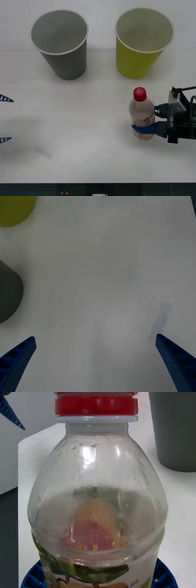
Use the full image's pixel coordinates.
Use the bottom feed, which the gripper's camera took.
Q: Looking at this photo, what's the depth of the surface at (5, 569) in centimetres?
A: 111.4 centimetres
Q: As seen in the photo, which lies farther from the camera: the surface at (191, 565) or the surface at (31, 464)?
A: the surface at (31, 464)
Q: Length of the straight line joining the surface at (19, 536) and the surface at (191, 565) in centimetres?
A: 37.7 centimetres
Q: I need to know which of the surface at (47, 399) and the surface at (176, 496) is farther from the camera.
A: the surface at (47, 399)
